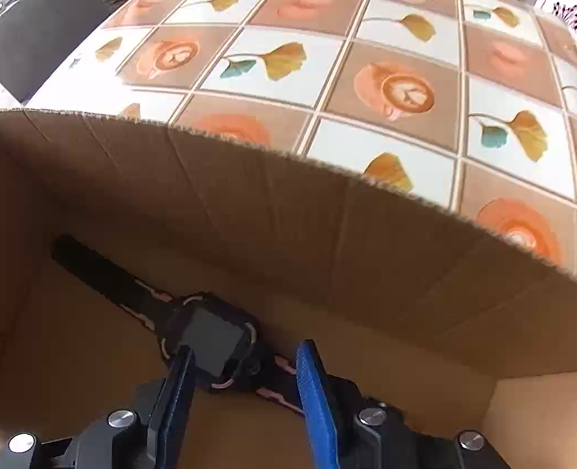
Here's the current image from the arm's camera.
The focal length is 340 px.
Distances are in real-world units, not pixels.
Compute the norm of the vector from point (325, 274) to point (297, 270). Reply in plain English.
Answer:
Around 13 mm.
Quick check: how far is point (302, 115) from point (387, 67)? Reply in plain English.
Answer:
About 87 mm.
How far away from the viewer does point (51, 52) sit? Reply in plain English.
Answer:
Roughly 1015 mm from the viewpoint.
Which one is more distant from the lens: point (387, 67) or point (325, 274)? Reply in plain English.
Answer:
point (387, 67)
How far off is point (302, 115) from whoever took this picture? Reply in plain English.
Answer:
It's roughly 225 mm from the lens.
Please identify which of point (376, 153) and point (297, 270) is nearest the camera. Reply in plain English.
Answer:
Point (297, 270), I think.
